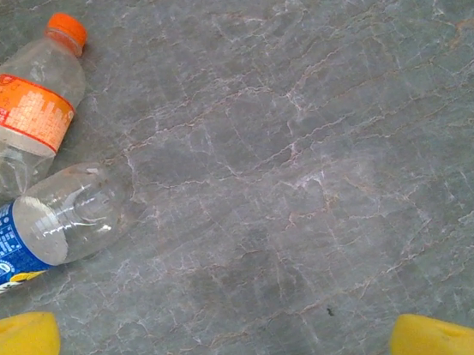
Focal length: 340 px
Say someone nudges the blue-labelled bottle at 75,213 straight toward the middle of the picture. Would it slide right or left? right
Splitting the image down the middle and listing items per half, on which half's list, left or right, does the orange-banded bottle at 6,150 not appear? right
